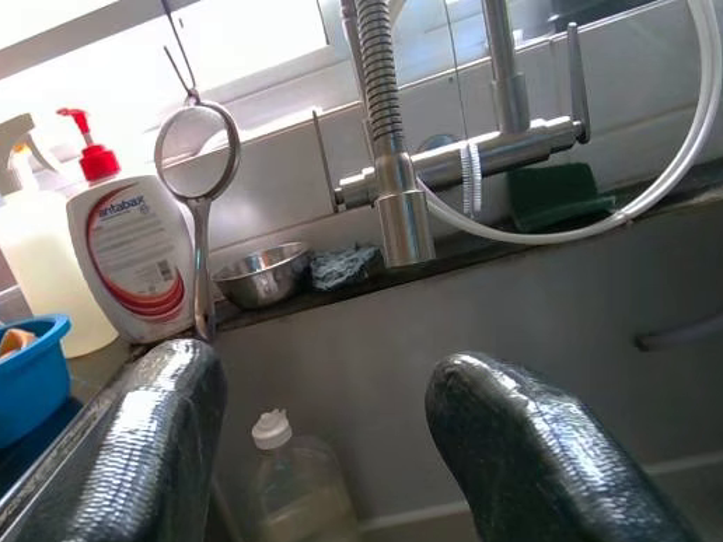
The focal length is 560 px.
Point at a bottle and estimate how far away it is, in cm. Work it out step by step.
Position in the image: (307, 517)
Endpoints: (260, 521), (347, 492)
Apparent size = √((347 − 260)² + (521 − 492)²) = 92 px
Actual size ≈ 7.3 cm
Depth = focal length × actual size / apparent size = 560 × 7.3 / 92 = 44.4 cm
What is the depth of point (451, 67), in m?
0.44
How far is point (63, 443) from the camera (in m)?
0.33
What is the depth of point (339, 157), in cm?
44.1
